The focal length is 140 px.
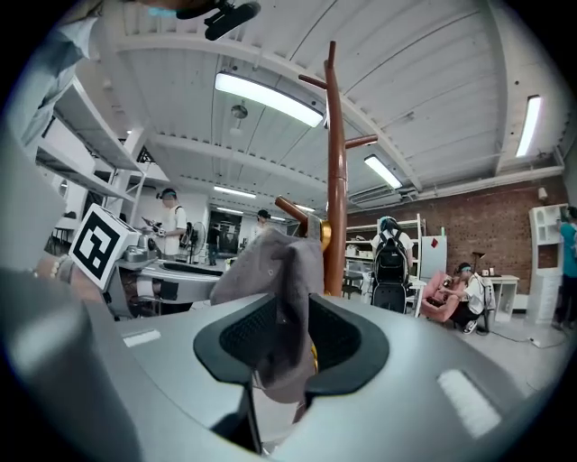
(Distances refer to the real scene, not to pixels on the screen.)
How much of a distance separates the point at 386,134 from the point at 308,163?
161.5cm

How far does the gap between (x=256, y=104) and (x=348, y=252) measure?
4.221 m

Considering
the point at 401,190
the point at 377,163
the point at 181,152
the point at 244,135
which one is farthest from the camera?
the point at 401,190

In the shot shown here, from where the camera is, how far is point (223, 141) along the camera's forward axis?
2.212 meters

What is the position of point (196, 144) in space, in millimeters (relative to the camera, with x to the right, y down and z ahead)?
(-1857, -1641, 2139)

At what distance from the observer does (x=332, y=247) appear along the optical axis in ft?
0.601

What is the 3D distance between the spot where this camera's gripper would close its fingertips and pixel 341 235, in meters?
0.121

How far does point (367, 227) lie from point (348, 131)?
2.751m

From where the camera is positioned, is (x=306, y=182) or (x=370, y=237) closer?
(x=306, y=182)

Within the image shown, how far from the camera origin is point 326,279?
175 mm

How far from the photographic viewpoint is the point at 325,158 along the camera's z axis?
2535mm

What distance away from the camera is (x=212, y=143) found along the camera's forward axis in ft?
7.433

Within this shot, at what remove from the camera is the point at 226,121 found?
5.703 feet

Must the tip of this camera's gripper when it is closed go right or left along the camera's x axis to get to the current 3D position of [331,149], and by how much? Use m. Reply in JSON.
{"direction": "right", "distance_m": 0.080}

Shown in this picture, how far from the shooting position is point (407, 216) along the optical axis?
297.2 cm

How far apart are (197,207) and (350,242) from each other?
16.555 feet

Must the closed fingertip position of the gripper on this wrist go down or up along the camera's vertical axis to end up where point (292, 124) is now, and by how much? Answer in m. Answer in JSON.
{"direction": "up", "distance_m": 1.627}

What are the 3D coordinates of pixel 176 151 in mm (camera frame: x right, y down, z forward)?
(-2565, -1727, 2300)

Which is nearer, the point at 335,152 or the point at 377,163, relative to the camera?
the point at 335,152

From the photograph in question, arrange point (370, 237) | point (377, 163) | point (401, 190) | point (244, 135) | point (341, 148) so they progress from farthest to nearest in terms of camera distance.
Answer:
point (370, 237), point (401, 190), point (244, 135), point (377, 163), point (341, 148)

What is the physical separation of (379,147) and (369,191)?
1.662 m

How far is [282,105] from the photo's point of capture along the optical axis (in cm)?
114.6

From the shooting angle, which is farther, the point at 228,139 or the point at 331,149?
the point at 228,139

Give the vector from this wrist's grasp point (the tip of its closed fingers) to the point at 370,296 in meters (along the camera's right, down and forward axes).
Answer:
(1.070, 0.859, 1.421)

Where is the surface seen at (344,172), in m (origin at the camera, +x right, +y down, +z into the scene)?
(0.091, -0.090, 0.206)

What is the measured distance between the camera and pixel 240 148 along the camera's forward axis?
95.28 inches

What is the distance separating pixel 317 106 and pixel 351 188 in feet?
8.579
